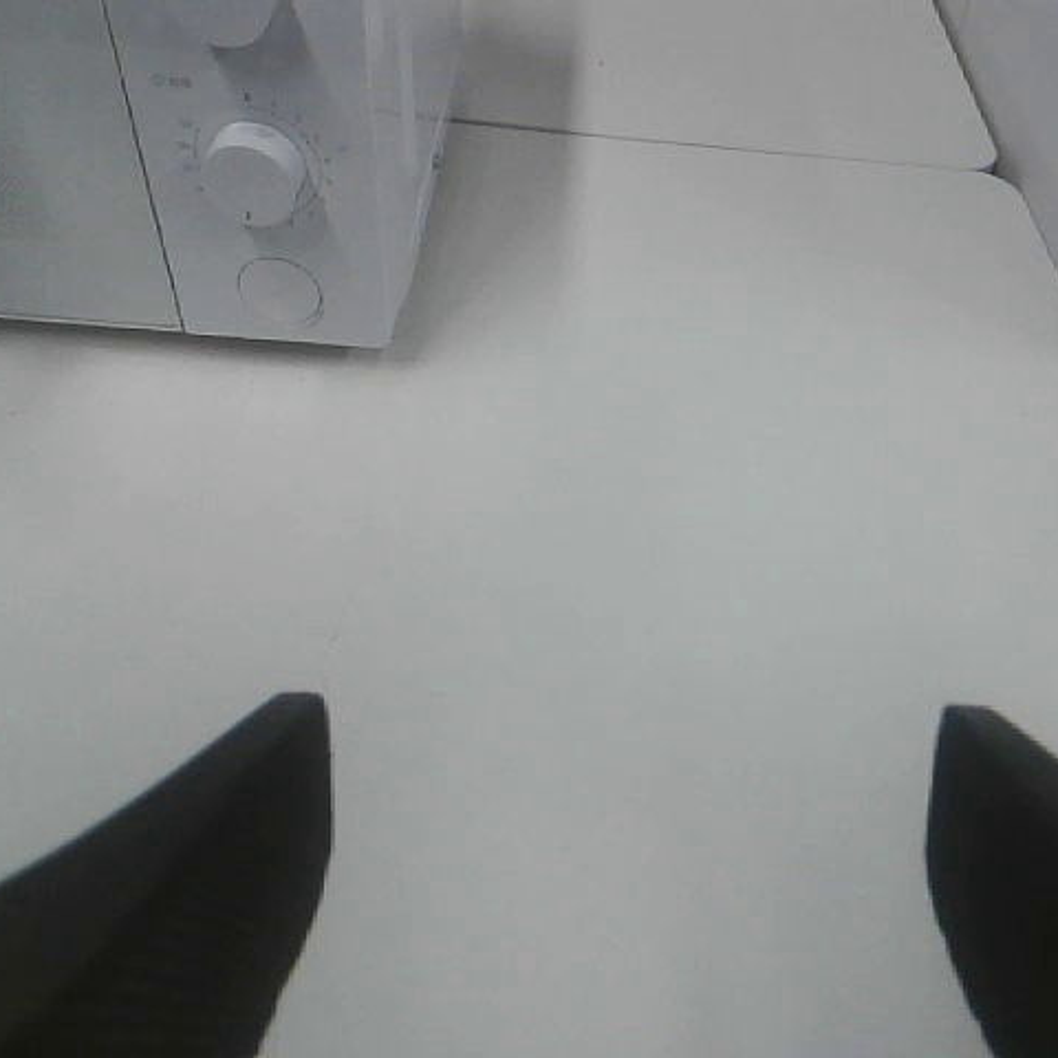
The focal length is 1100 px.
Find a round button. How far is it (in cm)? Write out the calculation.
Pixel: (281, 292)
Edge pixels: (241, 292), (320, 292)
Apparent span = 320 - 241 = 79 px
Physical span ≈ 3.4 cm
Distance = focal length · physical span / apparent span = 1100 · 3.4 / 79 = 47.3 cm
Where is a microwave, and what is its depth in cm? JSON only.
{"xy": [197, 166], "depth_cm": 43.8}
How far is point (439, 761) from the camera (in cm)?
38.6
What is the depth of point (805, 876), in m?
0.368
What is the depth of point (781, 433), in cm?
51.0
